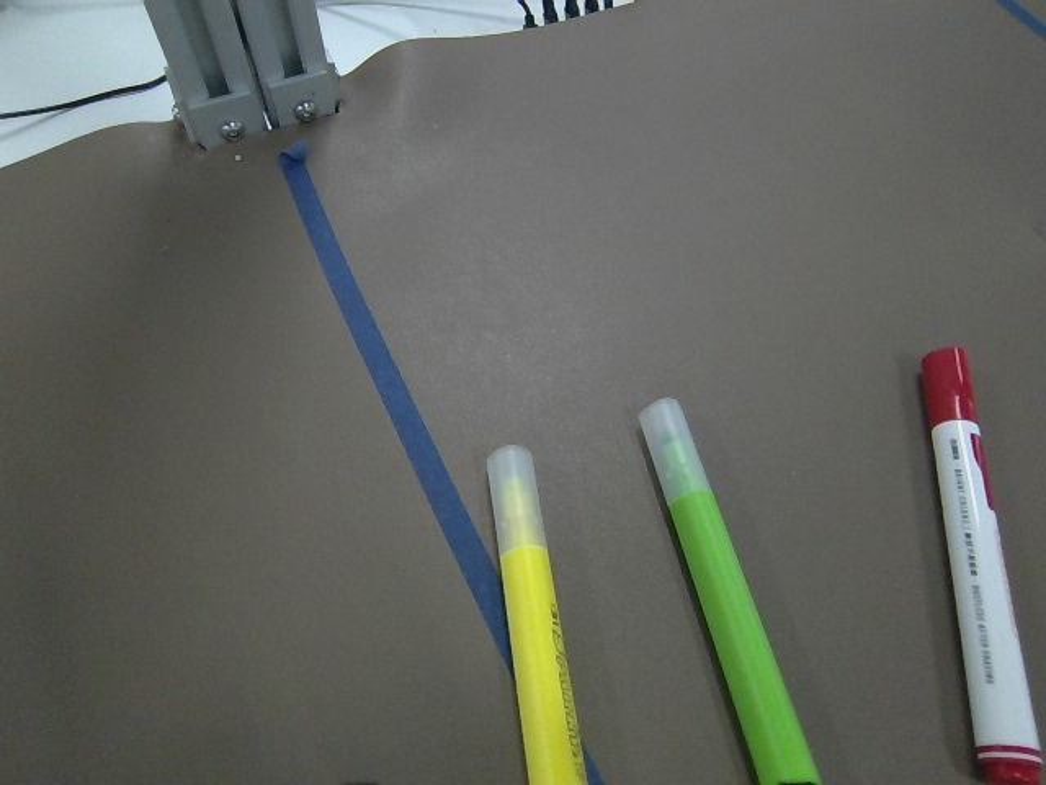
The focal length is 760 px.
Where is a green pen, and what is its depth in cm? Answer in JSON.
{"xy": [778, 751], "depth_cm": 20.7}
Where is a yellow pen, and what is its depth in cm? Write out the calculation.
Location: (543, 690)
Edges: (509, 620), (557, 613)
Apparent size = sqrt((557 - 509)^2 + (620 - 613)^2) = 49 px
Real size: about 1.5 cm
Depth = focal length * real size / apparent size = 760 * 1.5 / 49 = 23.3 cm
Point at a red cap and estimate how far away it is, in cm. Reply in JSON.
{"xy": [945, 372], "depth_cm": 27.5}
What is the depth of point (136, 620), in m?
0.232
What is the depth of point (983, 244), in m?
0.324
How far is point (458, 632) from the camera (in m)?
0.233
